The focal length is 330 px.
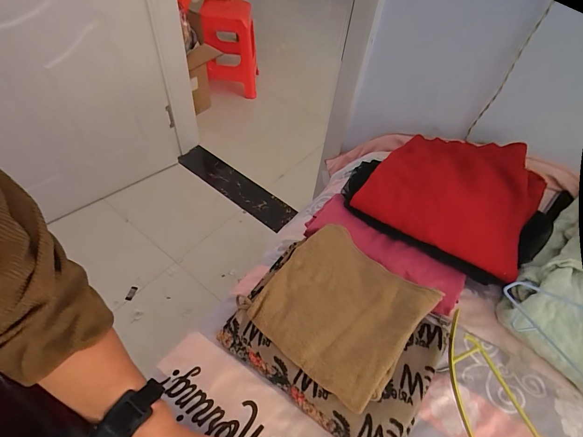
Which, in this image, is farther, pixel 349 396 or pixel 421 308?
pixel 421 308

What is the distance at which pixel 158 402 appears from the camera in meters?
0.36

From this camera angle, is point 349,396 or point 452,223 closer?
point 349,396

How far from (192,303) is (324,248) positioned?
0.95 m

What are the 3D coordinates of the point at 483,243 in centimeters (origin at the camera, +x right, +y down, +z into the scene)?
(32.9, 4.4, 57.0)

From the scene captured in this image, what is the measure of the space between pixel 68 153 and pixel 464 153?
4.820ft

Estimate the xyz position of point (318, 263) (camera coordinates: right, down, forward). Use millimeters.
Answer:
(40, 67, 489)

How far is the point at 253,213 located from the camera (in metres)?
1.52

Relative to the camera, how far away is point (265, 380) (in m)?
0.48

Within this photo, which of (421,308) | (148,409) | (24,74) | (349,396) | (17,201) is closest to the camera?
(17,201)

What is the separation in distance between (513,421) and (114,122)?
1.62 metres

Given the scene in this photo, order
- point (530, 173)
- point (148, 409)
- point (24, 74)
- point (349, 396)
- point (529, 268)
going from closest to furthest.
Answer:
point (148, 409), point (349, 396), point (529, 268), point (530, 173), point (24, 74)

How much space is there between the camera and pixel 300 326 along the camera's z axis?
1.415 ft

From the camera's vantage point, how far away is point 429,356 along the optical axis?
0.45 metres

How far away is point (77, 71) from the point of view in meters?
1.36

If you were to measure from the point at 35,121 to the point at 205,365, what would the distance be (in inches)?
53.87

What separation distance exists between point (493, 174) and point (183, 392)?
2.107 feet

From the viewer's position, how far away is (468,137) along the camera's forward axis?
2.305 ft

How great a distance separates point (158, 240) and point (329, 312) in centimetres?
120.5

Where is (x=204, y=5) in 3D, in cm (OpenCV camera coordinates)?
(-39.7, -97.5, 151.8)

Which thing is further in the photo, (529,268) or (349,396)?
(529,268)

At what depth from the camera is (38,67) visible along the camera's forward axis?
1266mm

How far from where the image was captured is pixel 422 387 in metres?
0.43
